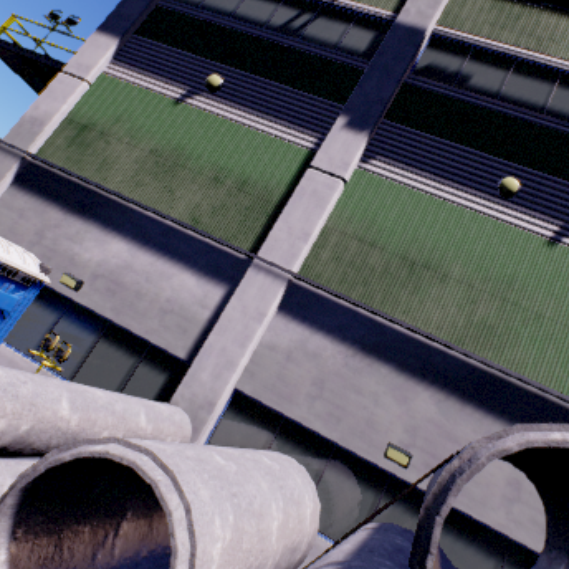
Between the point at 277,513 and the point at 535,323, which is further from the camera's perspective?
the point at 535,323

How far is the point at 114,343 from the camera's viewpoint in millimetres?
12460

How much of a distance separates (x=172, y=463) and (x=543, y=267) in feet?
27.2

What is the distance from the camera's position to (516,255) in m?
10.6

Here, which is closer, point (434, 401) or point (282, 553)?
point (282, 553)

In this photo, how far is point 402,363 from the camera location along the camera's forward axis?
34.6ft

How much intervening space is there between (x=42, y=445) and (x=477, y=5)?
44.1ft

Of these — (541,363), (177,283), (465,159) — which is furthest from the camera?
(177,283)

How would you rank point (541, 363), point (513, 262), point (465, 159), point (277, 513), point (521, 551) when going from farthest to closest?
point (465, 159)
point (513, 262)
point (541, 363)
point (521, 551)
point (277, 513)

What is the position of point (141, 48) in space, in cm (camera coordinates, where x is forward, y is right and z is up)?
(1504, -401, 672)

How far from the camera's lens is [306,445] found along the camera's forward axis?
10.7 metres

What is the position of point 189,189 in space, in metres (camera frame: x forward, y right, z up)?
(13.11, -2.24, 2.36)

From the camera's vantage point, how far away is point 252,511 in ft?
21.5

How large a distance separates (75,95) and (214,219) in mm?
5766

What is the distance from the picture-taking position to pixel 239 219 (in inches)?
493

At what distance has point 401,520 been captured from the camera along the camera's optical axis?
389 inches

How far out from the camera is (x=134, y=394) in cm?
1197

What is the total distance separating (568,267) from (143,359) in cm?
915

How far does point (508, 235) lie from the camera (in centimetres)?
1072

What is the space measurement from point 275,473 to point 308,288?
4.30 m

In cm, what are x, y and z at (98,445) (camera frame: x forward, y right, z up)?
(547, -167, -145)

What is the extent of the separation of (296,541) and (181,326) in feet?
17.1

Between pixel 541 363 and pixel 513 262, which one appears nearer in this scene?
pixel 541 363
